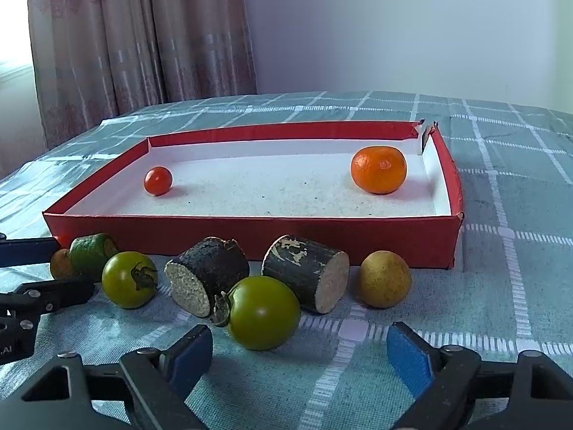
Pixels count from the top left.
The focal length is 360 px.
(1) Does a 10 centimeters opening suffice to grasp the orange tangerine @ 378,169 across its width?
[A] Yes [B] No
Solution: [A]
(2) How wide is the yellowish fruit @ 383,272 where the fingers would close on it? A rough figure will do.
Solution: 3 centimeters
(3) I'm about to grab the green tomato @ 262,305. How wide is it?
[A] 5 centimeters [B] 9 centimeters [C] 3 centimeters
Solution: [C]
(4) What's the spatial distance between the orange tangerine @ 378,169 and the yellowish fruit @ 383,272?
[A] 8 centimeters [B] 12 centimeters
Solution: [B]
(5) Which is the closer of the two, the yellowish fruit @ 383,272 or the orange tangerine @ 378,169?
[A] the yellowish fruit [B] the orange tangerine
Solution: [A]
